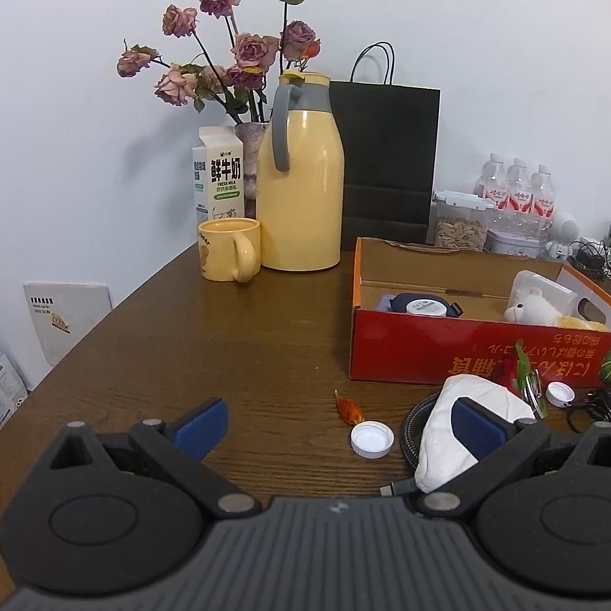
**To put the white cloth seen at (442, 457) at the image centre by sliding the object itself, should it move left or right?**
left

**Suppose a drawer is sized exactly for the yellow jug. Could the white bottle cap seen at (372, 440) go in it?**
yes

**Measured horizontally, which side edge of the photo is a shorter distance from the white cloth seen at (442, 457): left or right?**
right

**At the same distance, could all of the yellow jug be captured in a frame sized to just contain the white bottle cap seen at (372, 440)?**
no

